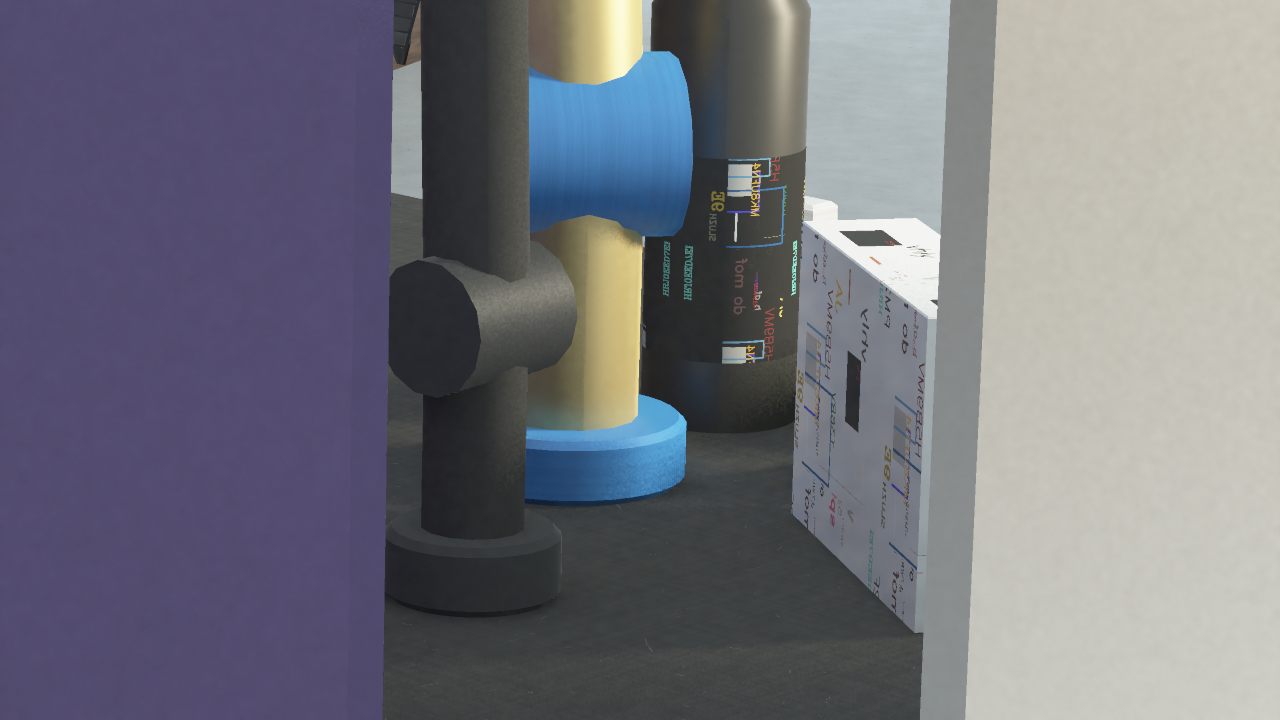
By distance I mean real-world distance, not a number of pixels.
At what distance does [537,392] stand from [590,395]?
1.10 inches

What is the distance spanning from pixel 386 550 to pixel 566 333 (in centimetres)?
13.7

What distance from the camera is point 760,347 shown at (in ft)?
9.12

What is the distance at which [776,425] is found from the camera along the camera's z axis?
110.19 inches

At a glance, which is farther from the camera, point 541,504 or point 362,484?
point 541,504

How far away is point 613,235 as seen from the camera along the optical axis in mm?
2626

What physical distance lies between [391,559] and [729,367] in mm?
387

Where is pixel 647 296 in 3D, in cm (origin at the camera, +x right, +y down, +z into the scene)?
(0.4, -3.5, 279.8)

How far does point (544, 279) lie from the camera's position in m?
2.43

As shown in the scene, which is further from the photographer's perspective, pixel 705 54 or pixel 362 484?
pixel 705 54

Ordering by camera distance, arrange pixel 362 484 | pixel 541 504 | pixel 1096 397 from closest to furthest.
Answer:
pixel 1096 397 → pixel 362 484 → pixel 541 504

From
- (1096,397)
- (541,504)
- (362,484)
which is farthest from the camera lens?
(541,504)

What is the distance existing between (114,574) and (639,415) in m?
0.67

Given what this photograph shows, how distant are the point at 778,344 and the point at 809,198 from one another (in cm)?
142.1

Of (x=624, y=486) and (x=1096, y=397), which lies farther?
(x=624, y=486)

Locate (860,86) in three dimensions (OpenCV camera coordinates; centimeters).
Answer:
(33.0, -41.0, 753.2)

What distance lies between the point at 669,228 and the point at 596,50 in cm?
10.4

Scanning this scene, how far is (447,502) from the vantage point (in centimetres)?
243.3

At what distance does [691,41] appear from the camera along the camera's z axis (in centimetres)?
273.9

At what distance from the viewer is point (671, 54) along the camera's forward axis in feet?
8.68

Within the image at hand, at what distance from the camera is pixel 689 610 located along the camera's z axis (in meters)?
2.45

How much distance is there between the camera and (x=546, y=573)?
2440 millimetres

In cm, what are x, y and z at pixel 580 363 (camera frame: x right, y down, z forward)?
(-3.1, 0.2, 263.5)
